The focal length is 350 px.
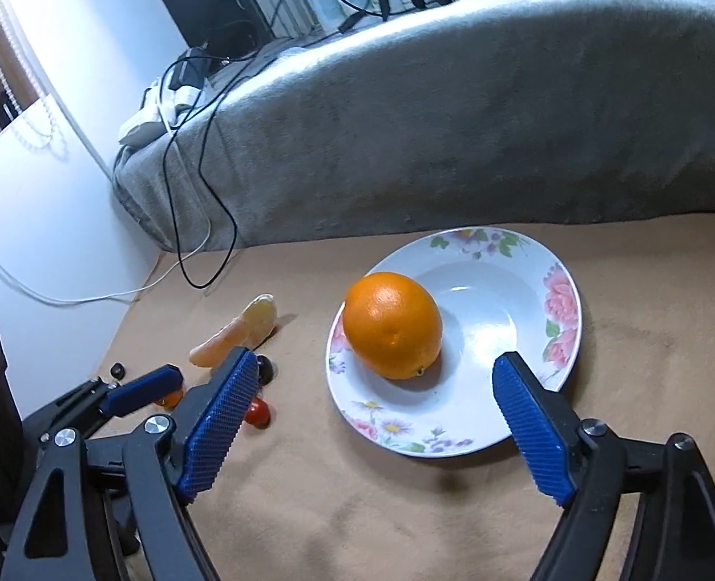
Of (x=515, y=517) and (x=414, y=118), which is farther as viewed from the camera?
(x=414, y=118)

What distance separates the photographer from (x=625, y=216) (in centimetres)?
23.1

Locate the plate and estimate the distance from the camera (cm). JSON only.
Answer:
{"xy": [491, 334], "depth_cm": 23.1}

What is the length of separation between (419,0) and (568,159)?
0.28 m

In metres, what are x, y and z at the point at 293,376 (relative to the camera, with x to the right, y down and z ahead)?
(-0.055, 0.074, 0.292)

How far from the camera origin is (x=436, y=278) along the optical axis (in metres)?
0.28

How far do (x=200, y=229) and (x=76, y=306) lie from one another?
25.1 cm

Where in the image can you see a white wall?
(28, 197)

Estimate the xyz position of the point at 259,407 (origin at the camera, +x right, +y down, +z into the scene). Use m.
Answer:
(-0.079, 0.095, 0.265)

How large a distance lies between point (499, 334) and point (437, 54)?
7.73 inches

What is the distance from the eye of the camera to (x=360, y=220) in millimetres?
354

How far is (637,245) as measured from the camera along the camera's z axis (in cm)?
21.3

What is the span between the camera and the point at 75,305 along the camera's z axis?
42.5 cm

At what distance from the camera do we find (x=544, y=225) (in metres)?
0.27

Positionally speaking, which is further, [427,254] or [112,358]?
[112,358]

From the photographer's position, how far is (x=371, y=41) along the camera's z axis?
8.09 inches

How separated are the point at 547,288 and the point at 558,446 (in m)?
0.17

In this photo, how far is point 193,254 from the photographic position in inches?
20.91

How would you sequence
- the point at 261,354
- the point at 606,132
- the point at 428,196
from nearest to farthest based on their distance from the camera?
the point at 606,132 < the point at 428,196 < the point at 261,354
